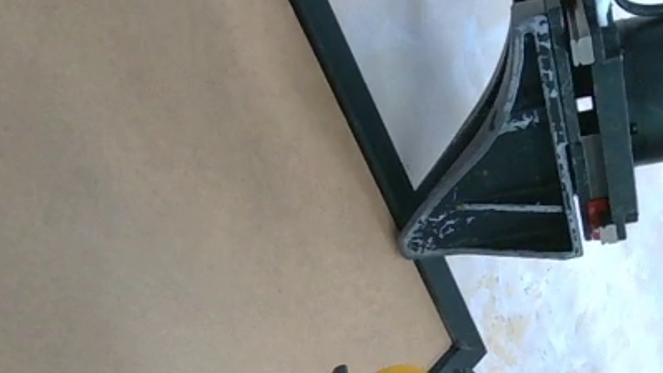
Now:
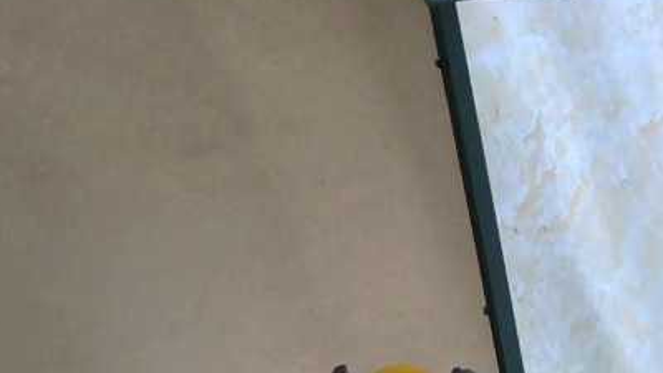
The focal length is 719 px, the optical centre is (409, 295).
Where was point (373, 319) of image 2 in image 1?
[375, 310]
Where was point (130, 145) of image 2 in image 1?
[120, 123]
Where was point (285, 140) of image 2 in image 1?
[287, 120]
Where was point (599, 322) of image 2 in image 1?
[605, 314]
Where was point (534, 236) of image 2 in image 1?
hidden
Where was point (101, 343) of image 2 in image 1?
[87, 336]
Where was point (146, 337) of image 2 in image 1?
[135, 329]
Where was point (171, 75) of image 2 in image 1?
[165, 48]
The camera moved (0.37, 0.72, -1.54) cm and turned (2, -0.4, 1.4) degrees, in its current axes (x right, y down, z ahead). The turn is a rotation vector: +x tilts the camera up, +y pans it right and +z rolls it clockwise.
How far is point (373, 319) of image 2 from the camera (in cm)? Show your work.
In image 1: (375, 310)
Lens distortion: small
Corrected for the turn = (375, 310) rotated by (-2, 0.4, -1.4) degrees = (381, 336)
Shift in y = 336 − 319 = 17 px
Pixels from centre = 336 − 295 = 41 px
Depth = (focal length × move down − pixels from centre × move ahead) ÷ shift = (719 × 0.72 − 41 × (-1.54)) ÷ 17 = (517.68 − (-63.14)) ÷ 17 = 580.82 ÷ 17 = 34.2 cm
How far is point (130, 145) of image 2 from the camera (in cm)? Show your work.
In image 1: (120, 123)
Lens distortion: small
Corrected for the turn = (120, 123) rotated by (-2, 0.4, -1.4) degrees = (124, 157)
Shift in y = 157 − 145 = 12 px
Pixels from centre = 157 − 295 = -138 px
Depth = (focal length × move down − pixels from centre × move ahead) ÷ shift = (719 × 0.72 − (-138) × (-1.54)) ÷ 12 = (517.68 − 212.52) ÷ 12 = 305.16 ÷ 12 = 25.4 cm
